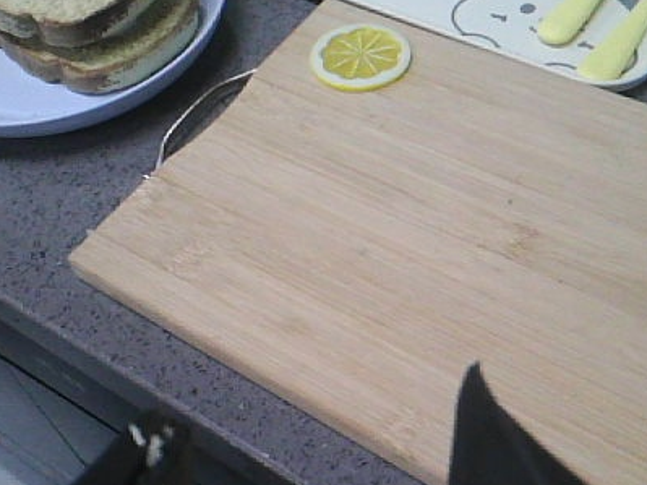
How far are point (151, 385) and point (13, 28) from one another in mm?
241

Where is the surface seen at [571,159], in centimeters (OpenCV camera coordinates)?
(12.6, -4.2, 41.1)

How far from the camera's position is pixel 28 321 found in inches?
15.71

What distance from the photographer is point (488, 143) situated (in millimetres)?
422

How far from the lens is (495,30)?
0.498 meters

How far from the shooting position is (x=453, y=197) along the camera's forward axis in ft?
1.317

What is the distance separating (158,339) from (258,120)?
0.138m

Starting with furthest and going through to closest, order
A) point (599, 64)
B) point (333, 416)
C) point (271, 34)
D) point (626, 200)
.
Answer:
point (271, 34) → point (599, 64) → point (626, 200) → point (333, 416)

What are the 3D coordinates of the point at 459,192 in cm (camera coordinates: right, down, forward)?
(6.8, -2.5, 40.2)

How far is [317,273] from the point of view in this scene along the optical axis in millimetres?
379

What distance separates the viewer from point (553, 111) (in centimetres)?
43.3

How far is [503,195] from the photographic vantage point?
40.0 centimetres

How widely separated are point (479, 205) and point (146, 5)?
0.229m

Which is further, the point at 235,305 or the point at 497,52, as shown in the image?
the point at 497,52

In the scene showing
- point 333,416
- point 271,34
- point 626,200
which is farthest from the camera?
point 271,34

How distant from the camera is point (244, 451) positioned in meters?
0.346

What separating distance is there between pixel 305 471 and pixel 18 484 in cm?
103.0

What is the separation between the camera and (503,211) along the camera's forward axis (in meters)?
0.393

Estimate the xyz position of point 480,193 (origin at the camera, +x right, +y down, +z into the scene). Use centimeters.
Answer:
(7.8, -2.4, 40.2)

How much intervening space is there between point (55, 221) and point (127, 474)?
0.363m

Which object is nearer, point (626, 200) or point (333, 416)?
point (333, 416)
